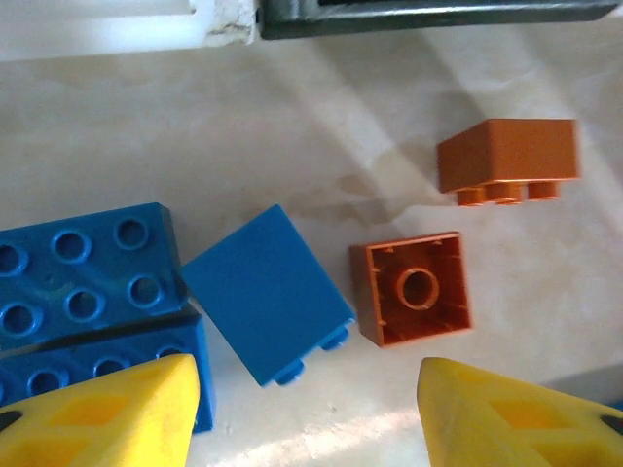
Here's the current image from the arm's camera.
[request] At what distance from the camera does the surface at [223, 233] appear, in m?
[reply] The surface at [223, 233] sits about 0.131 meters away.
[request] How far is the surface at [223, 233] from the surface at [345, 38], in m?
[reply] Straight line: 0.084 meters.
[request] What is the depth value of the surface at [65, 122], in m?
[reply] 0.123 meters from the camera.
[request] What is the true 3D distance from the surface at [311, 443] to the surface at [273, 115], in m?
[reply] Looks like 0.116 meters.
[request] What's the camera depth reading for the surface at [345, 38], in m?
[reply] I'd say 0.140 meters.
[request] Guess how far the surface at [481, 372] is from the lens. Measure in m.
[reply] 0.082 meters or so.
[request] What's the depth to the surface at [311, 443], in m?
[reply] The surface at [311, 443] sits about 0.134 meters away.
